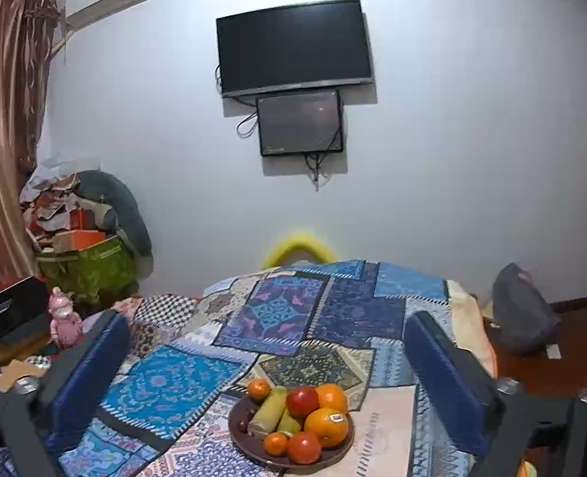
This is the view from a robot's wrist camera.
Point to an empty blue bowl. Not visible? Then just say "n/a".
n/a
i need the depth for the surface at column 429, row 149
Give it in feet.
Roughly 4.9ft
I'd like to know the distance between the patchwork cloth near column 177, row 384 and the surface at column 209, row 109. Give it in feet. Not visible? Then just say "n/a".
Roughly 4.6ft
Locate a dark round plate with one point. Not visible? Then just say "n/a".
column 244, row 443
